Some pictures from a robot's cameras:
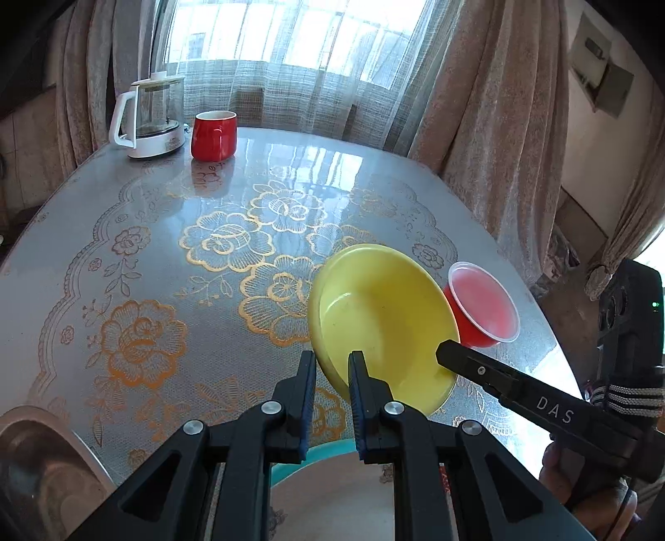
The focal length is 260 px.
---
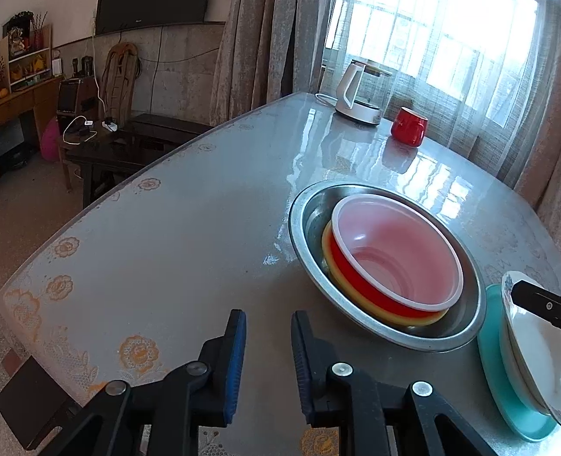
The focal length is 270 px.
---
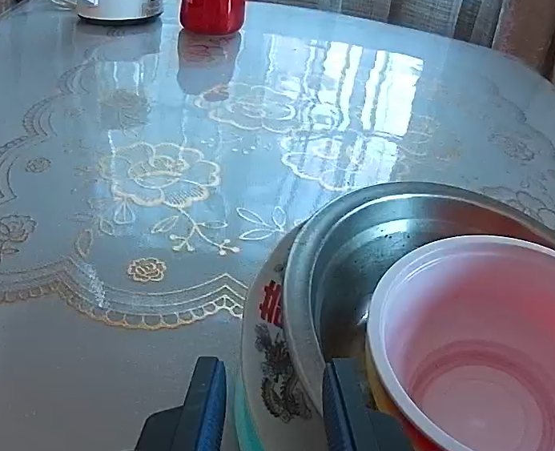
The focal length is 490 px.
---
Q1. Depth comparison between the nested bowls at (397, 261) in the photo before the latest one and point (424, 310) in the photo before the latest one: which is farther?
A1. the nested bowls at (397, 261) in the photo before the latest one

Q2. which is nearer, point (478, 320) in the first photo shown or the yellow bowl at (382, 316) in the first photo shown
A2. the yellow bowl at (382, 316) in the first photo shown

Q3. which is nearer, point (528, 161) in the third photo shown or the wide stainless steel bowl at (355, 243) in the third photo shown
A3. the wide stainless steel bowl at (355, 243) in the third photo shown

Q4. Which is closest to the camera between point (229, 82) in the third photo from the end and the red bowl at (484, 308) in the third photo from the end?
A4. the red bowl at (484, 308) in the third photo from the end

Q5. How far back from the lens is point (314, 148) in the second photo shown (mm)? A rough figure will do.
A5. around 439mm

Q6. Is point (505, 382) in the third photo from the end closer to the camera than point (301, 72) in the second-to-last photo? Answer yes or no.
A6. yes

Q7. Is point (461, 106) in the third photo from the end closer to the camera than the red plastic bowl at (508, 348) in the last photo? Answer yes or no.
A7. no

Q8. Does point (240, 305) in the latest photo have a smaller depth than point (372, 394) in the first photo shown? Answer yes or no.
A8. no

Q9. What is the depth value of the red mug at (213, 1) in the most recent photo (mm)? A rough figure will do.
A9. around 603mm

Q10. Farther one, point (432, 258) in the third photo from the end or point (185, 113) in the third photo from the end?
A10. point (185, 113) in the third photo from the end

